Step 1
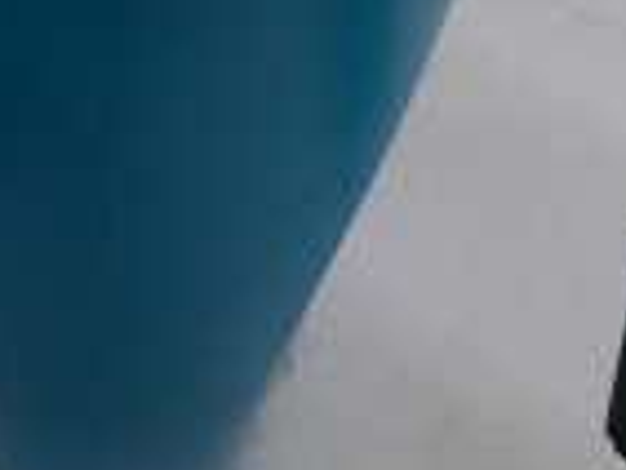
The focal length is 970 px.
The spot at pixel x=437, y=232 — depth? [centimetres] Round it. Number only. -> 19
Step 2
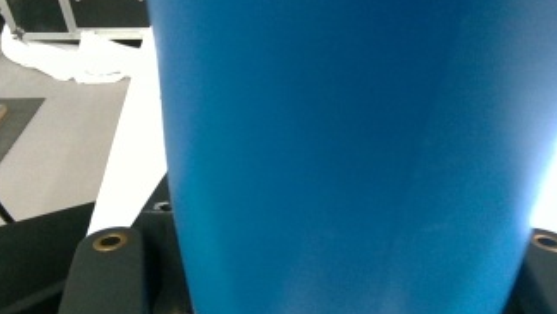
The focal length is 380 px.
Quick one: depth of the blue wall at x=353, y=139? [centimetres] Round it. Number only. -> 4
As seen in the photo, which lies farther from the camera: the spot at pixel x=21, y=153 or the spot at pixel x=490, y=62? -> spot at pixel x=21, y=153
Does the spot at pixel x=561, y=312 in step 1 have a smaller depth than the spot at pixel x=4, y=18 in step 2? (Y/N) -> Y
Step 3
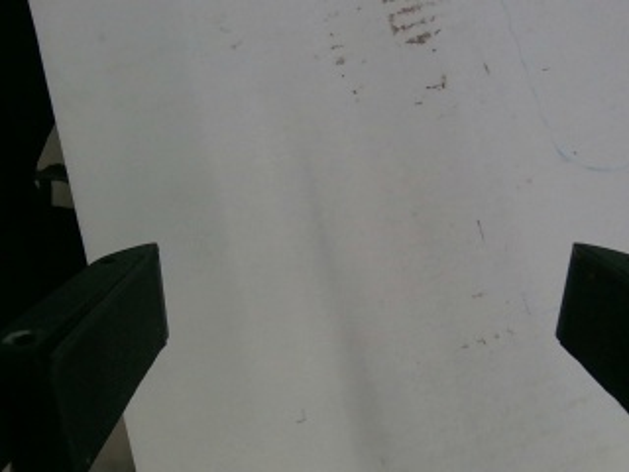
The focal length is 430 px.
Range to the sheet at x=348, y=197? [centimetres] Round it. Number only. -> 26
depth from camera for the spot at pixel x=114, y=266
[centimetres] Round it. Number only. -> 9
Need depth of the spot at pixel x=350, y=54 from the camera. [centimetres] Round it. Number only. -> 27
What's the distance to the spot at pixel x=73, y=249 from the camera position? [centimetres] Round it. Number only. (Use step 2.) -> 33
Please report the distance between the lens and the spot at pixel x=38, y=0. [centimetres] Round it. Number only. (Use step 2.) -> 170
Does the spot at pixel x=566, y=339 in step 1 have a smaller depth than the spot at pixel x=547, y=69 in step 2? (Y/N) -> N
